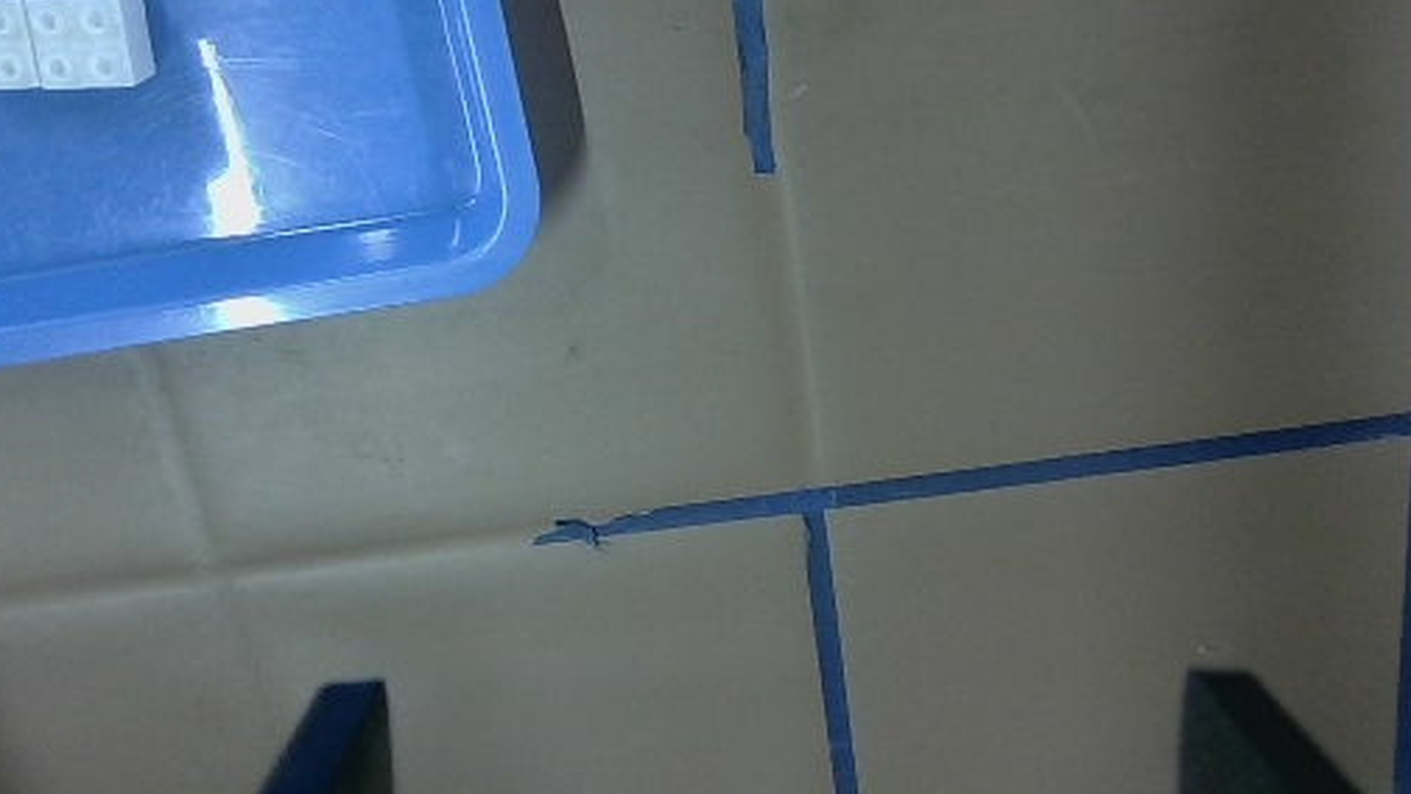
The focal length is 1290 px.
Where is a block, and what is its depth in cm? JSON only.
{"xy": [90, 32], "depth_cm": 43.5}
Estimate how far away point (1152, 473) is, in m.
0.512
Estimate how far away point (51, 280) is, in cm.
48.5
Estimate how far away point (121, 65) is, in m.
0.440
